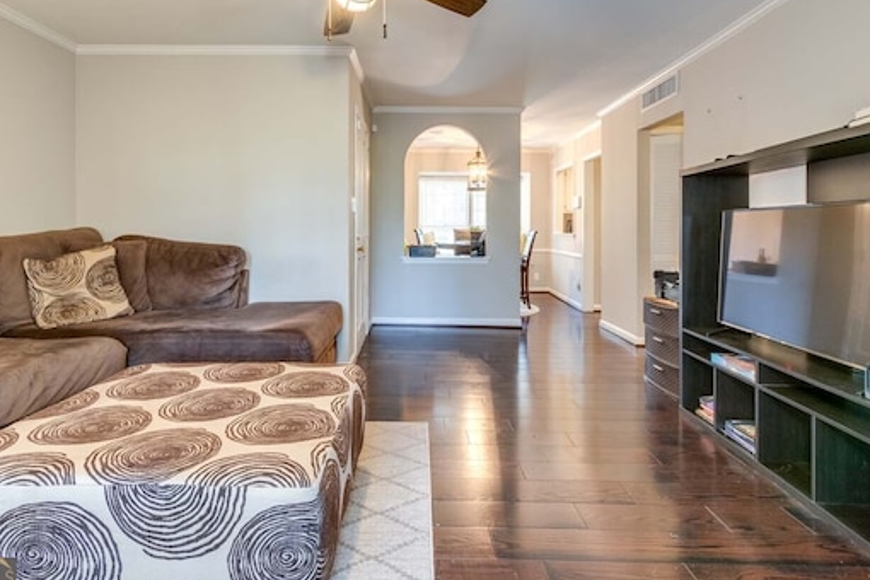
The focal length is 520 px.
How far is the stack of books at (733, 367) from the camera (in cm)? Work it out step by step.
Endpoints: (710, 356), (757, 372)
True size: about 25.1 cm
Apparent size = sqrt((757 - 710)^2 + (372 - 356)^2) = 50 px
Depth = focal length * true size / apparent size = 520 * 25.1 / 50 = 261.0 cm
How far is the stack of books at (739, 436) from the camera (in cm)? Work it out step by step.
Endpoints: (749, 420), (750, 453)
True size: about 16.6 cm
Apparent size = sqrt((750 - 749)^2 + (453 - 420)^2) = 33 px
Depth = focal length * true size / apparent size = 520 * 16.6 / 33 = 261.6 cm
